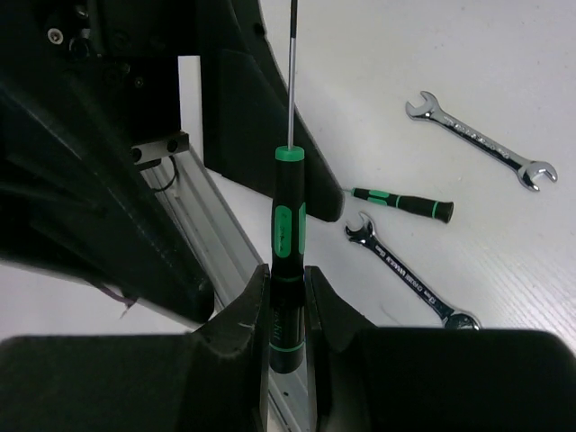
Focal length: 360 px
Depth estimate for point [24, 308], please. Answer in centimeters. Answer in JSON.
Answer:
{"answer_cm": 61.3}
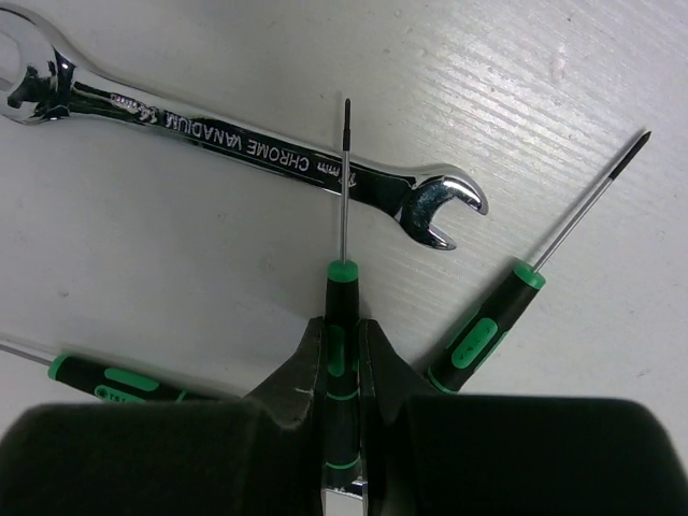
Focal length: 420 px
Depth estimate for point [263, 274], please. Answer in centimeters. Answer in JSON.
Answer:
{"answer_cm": 14.2}
